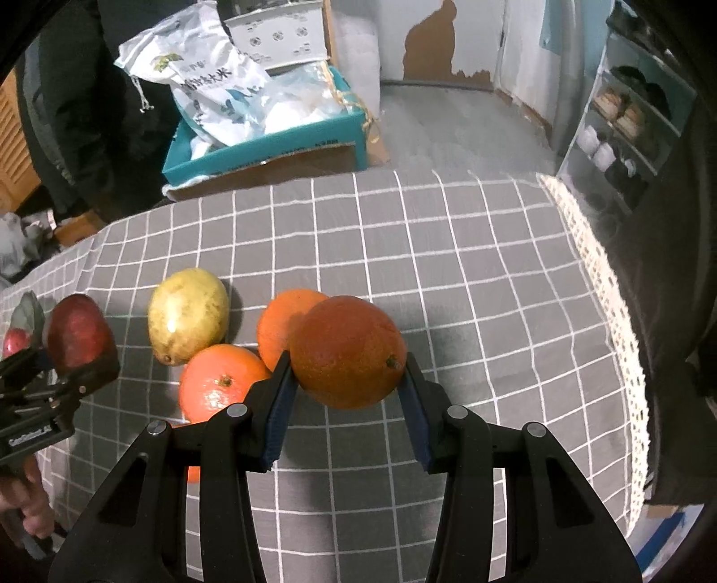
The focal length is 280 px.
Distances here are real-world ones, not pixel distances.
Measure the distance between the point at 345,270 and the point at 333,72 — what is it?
0.51m

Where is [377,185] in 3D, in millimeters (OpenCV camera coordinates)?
(29, -98, 245)

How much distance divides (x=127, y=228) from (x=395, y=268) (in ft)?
1.05

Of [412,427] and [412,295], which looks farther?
[412,295]

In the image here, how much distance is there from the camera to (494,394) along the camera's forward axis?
171 mm

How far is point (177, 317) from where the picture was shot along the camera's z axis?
0.16 metres

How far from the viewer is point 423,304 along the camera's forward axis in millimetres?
213

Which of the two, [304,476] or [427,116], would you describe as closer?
[304,476]

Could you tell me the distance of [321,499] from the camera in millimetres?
148

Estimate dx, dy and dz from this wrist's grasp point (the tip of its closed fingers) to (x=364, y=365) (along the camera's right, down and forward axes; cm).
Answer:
(0.5, -1.1, -3.9)

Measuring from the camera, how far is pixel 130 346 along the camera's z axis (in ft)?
0.68

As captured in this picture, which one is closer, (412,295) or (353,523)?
(353,523)

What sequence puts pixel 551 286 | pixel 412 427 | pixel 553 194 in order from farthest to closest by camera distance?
pixel 553 194, pixel 551 286, pixel 412 427

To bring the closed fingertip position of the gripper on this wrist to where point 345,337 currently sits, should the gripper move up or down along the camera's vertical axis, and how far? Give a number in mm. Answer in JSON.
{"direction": "up", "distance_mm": 21}

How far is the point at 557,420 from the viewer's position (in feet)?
0.49

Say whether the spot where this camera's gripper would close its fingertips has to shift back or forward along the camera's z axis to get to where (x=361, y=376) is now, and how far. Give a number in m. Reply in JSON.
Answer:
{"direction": "back", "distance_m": 0.039}

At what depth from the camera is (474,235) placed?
0.23m

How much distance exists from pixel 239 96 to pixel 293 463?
539 mm

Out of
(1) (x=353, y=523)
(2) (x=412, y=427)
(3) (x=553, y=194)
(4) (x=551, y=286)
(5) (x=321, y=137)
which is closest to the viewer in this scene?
(2) (x=412, y=427)

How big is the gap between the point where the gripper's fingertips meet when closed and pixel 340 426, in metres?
0.08

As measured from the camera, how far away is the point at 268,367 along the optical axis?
167 mm

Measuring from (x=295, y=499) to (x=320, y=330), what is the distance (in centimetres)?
14.2

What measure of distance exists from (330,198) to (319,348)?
18.5cm

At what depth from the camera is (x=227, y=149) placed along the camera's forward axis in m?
0.36

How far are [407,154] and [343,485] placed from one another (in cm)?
95.5

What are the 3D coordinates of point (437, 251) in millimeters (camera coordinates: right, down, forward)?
(78, -34, 229)

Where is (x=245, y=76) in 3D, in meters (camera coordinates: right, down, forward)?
(-0.204, -0.430, 0.408)
